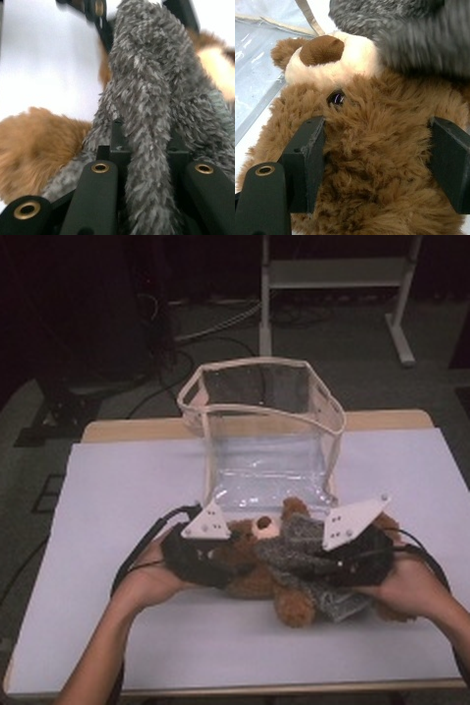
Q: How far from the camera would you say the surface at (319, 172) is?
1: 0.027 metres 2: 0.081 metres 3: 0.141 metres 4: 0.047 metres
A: 2
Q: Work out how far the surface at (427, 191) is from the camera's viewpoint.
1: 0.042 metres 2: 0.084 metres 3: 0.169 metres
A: 2
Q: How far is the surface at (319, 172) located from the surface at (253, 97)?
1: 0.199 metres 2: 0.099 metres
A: 1
